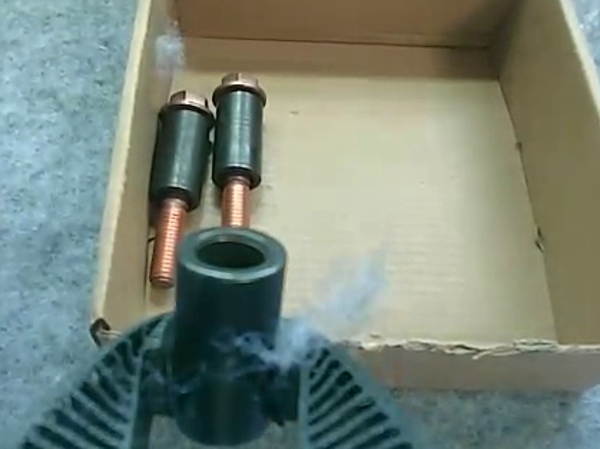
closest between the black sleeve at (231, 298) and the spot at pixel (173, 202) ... The black sleeve at (231, 298)
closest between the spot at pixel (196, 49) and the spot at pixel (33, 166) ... The spot at pixel (33, 166)
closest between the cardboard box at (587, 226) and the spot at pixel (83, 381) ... The spot at pixel (83, 381)
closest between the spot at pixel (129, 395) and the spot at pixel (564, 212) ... The spot at pixel (129, 395)
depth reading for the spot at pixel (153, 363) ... 11.2 cm
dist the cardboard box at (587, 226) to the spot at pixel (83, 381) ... 16.9 cm
